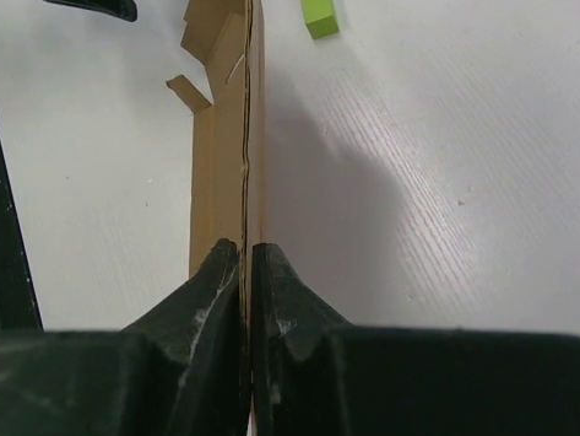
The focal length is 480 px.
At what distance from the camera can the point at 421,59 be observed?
0.391 metres

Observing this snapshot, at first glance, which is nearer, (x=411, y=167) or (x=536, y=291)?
(x=536, y=291)

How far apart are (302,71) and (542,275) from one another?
0.245 m

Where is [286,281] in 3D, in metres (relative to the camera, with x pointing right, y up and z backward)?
(-0.001, -0.014, -0.106)

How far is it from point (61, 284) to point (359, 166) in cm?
30.1

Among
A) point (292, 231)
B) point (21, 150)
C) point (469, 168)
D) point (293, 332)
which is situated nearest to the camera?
point (293, 332)

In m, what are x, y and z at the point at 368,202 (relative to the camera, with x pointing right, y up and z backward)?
(0.061, 0.013, -0.380)

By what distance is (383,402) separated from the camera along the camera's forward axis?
0.032m

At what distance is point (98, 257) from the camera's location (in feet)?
1.458

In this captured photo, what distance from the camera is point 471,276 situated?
0.348 m

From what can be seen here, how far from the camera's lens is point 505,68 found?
1.215ft

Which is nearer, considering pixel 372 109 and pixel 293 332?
pixel 293 332

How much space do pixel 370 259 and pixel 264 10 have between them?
0.254 metres

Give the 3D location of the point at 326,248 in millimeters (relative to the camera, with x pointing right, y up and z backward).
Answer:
(28, -24, -382)

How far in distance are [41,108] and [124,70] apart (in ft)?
0.365

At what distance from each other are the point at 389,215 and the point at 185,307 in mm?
300

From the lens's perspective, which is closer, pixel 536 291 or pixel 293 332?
pixel 293 332

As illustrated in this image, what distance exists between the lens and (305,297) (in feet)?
0.320

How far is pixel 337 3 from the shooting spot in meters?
0.424

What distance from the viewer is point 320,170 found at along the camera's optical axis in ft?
1.301

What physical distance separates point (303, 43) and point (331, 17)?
0.122ft

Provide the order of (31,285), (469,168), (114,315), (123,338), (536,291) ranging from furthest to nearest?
(31,285) → (114,315) → (469,168) → (536,291) → (123,338)

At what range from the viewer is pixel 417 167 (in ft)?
1.229
